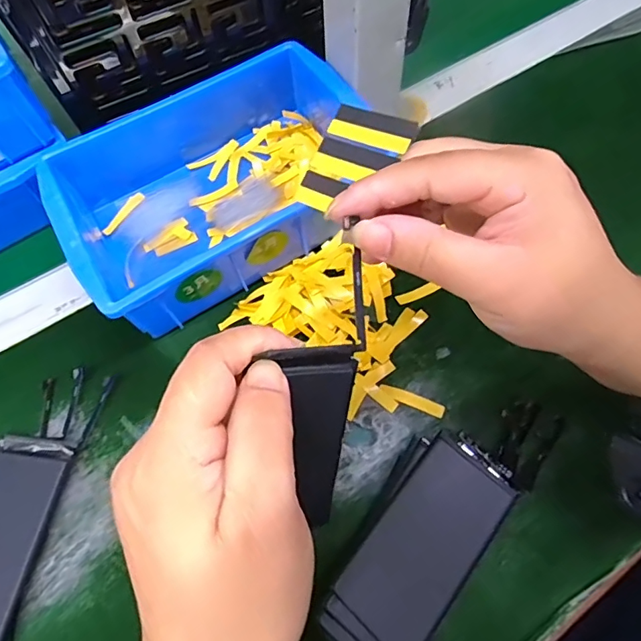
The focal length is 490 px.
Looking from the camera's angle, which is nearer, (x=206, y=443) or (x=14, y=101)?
(x=206, y=443)

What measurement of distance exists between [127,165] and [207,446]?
26.9cm

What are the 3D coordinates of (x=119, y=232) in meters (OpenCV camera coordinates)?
(-0.140, -0.063, 0.338)

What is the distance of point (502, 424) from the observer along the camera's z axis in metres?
0.28

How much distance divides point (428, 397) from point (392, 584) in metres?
0.10

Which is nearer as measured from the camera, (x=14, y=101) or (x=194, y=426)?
(x=194, y=426)

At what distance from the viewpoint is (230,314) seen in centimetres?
31.6

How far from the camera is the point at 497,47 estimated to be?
0.40 metres

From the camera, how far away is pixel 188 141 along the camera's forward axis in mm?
352

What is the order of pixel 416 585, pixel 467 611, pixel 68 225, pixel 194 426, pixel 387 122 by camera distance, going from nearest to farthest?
1. pixel 194 426
2. pixel 387 122
3. pixel 416 585
4. pixel 467 611
5. pixel 68 225

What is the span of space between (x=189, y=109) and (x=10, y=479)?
0.26m

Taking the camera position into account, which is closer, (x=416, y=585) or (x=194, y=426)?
(x=194, y=426)

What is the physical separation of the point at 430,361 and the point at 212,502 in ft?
0.59

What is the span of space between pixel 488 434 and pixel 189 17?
1.019 feet

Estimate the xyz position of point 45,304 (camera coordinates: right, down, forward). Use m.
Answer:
(-0.186, -0.013, 0.334)

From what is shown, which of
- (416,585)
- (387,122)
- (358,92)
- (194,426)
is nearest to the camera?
(194,426)

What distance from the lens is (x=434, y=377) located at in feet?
0.96

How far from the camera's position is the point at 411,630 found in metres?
0.22

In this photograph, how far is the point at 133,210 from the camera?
0.34m

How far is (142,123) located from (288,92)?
0.11 meters

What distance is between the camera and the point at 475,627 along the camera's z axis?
24.7cm

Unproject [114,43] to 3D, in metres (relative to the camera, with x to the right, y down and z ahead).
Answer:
(-0.126, -0.171, 0.283)

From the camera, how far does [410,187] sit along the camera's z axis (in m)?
0.17
